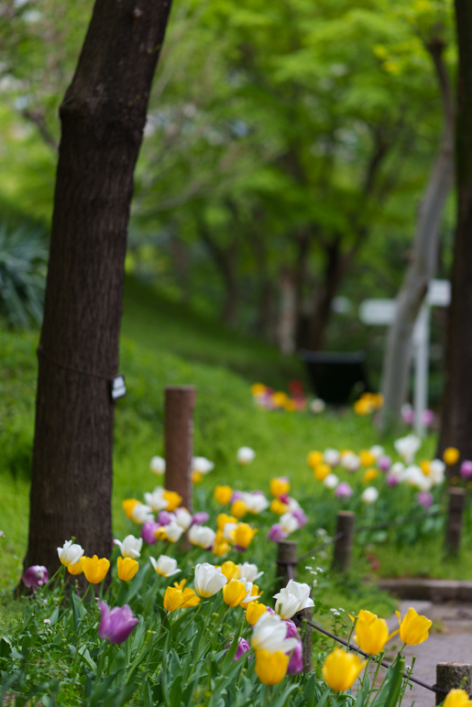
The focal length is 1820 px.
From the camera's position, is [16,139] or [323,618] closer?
[323,618]

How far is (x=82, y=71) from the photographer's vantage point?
847cm

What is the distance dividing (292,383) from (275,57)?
6.97 m

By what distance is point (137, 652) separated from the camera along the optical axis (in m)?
6.24

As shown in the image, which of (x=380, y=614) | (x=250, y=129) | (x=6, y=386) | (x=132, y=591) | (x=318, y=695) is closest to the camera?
(x=318, y=695)

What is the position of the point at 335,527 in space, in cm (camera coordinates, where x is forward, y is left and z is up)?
(1178, -65, -112)

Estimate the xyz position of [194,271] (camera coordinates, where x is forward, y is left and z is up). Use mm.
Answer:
(58191, 1322, 2629)

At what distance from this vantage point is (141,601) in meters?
7.46

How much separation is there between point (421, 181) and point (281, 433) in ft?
53.5

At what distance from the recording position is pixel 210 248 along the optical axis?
45902 mm

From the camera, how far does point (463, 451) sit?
50.6 ft

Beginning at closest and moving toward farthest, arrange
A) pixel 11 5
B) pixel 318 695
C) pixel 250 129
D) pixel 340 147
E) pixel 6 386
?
pixel 318 695 < pixel 6 386 < pixel 11 5 < pixel 250 129 < pixel 340 147

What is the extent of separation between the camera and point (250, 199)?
1499 inches

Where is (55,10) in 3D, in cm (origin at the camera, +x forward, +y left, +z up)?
(2160, 215, 409)

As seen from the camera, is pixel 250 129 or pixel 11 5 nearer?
pixel 11 5

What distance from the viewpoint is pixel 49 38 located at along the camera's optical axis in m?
21.9

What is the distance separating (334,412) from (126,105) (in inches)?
749

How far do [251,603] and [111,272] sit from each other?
10.6 ft

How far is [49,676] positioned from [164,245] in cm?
5338

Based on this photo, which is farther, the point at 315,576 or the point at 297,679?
the point at 315,576

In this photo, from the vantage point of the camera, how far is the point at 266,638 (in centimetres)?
500

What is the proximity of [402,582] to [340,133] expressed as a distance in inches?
1046

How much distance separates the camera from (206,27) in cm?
3042
